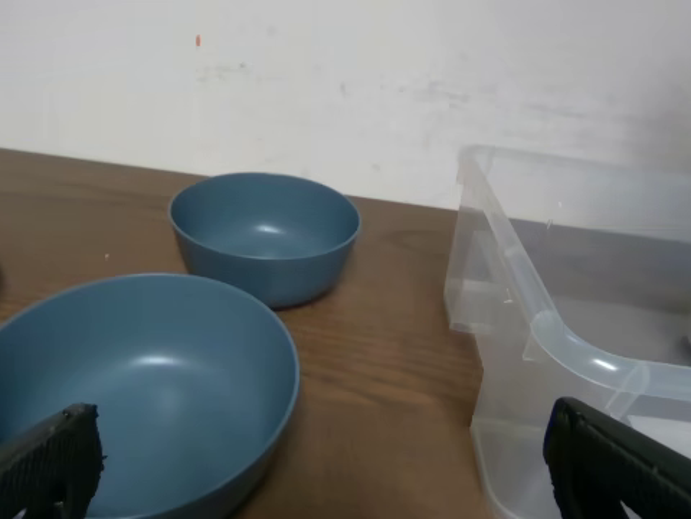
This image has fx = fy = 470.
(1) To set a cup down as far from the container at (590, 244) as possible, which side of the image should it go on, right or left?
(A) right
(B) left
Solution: B
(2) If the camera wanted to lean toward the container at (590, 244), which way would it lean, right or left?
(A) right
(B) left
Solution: A
